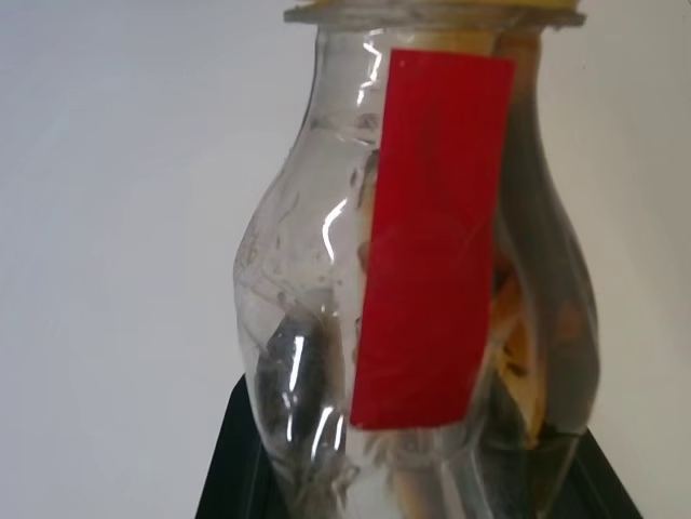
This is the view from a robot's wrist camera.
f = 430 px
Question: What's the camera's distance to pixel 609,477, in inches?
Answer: Pixel 609,477 sits about 2.9 in away.

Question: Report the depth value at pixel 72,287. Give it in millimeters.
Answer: Around 322 mm.

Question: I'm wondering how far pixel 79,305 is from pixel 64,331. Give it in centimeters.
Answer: Approximately 2.4 cm.

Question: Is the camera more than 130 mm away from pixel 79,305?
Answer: Yep

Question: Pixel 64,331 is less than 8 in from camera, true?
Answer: Nope

